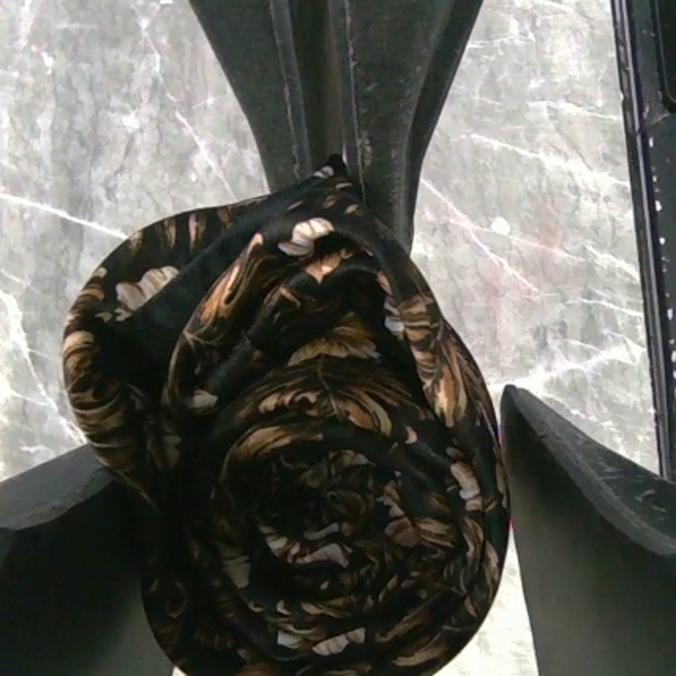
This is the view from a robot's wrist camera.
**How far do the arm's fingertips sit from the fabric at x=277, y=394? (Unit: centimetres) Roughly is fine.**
5 cm.

